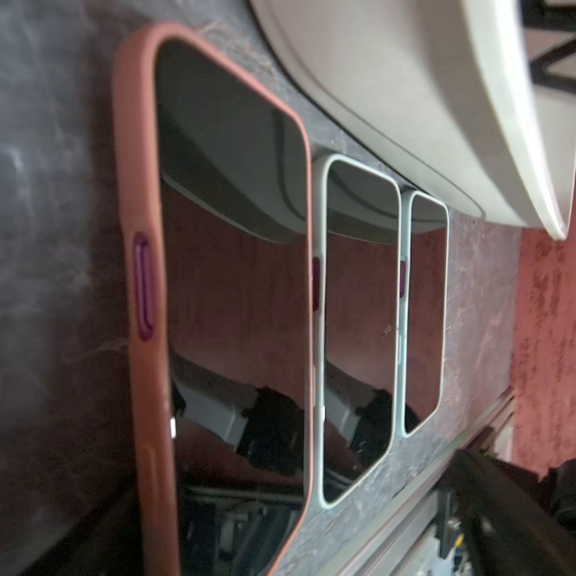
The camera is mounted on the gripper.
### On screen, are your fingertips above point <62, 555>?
Yes.

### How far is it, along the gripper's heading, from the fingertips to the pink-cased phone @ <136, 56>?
The pink-cased phone @ <136, 56> is 0.023m ahead.

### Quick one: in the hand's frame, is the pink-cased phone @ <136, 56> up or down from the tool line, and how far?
Shift 0.098m up.

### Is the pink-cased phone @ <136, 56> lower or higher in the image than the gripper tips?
In the image, the pink-cased phone @ <136, 56> appears higher than the gripper tips.

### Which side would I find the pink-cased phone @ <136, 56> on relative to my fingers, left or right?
Left, as far as I can tell.

